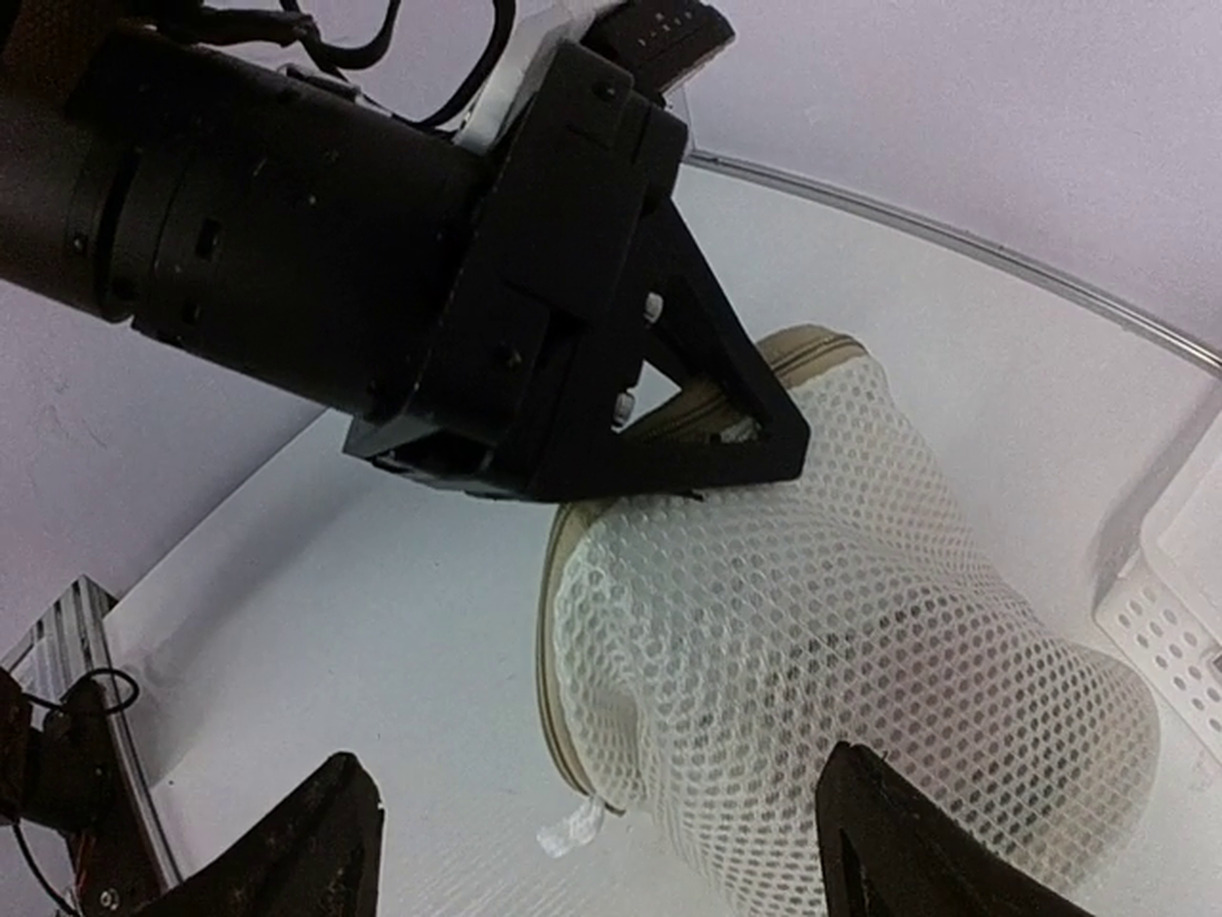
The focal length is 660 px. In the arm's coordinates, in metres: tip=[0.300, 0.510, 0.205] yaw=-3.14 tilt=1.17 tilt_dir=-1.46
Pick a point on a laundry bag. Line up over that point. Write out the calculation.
Laundry bag: at (862, 631)
Spot straight below the gripper: (719, 874)
Error right in the image ≈ 0.050 m
Error up in the image ≈ 0.035 m
Image right, in the arm's axes = (cos(yaw), sin(yaw)) = (cos(-3.14), sin(-3.14)) = (-1.000, -0.002)
Image up, in the arm's axes = (-sin(yaw), cos(yaw)) = (0.002, -1.000)
Move = error right × image right + error up × image up = 0.050 × (-1.000, -0.002) + 0.035 × (0.002, -1.000) = (-0.050, -0.035) m
Goal = tip + move = (0.300, 0.510) + (-0.050, -0.035) = (0.250, 0.475) m
Distance to move = √((-0.050)² + (-0.035)²) = 0.061 m
Lined up to begin with (within 0.02 m)? 0.061 ≥ 0.02, so no
